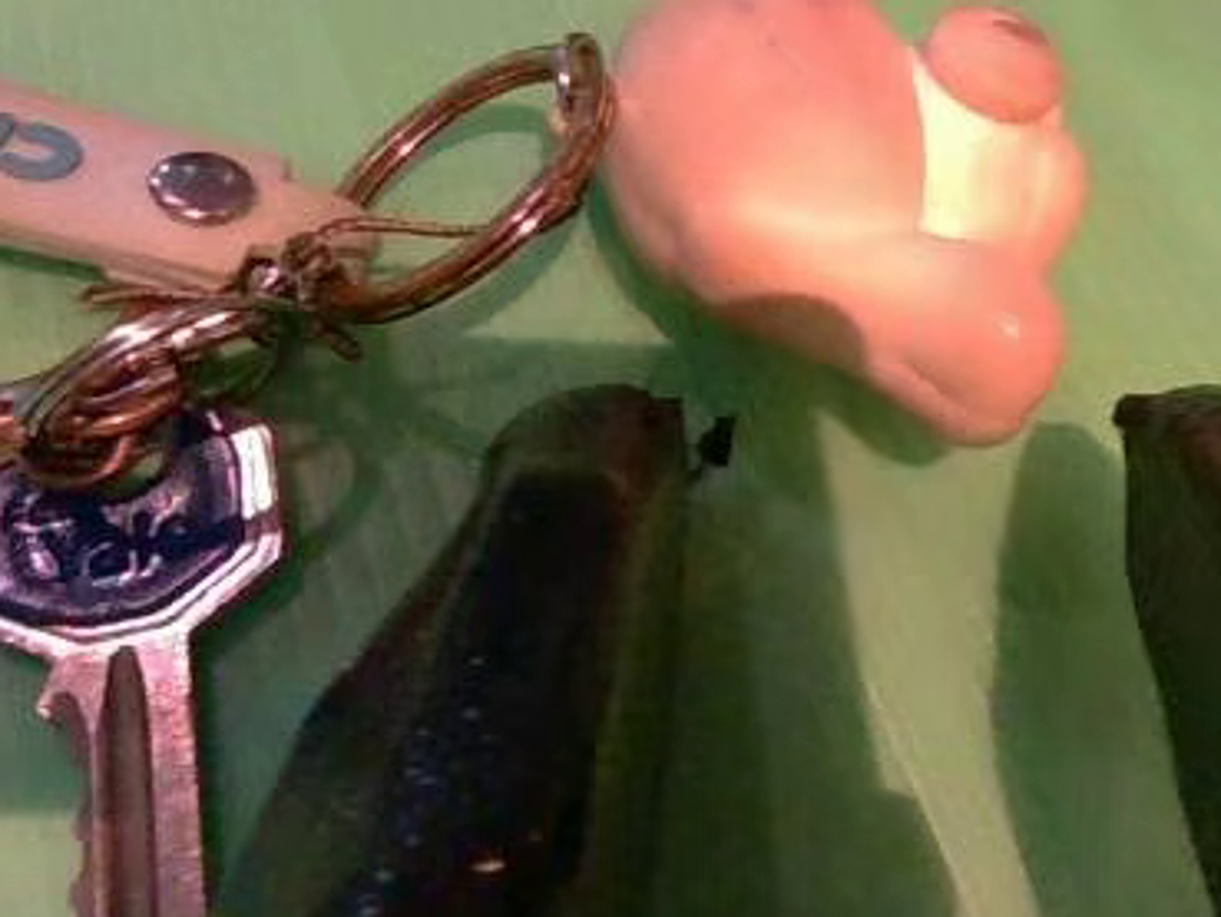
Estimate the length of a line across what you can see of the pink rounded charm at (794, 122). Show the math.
Physical span ≈ 4.2 cm
Edge pixels: (629, 30), (1054, 267)
Span in pixels = √((1054 − 629)² + (267 − 30)²) = 487 px
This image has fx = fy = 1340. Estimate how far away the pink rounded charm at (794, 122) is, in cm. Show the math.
Distance from the camera = focal length × physical span ÷ span in pixels = 1340 × 4.2 ÷ 487 = 11.6 cm
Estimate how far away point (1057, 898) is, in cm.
9.6
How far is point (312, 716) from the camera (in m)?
0.075
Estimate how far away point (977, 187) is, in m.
0.110
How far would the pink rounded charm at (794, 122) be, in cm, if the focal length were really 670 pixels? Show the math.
Distance from the camera = focal length × physical span ÷ span in pixels = 670 × 4.2 ÷ 487 = 5.8 cm
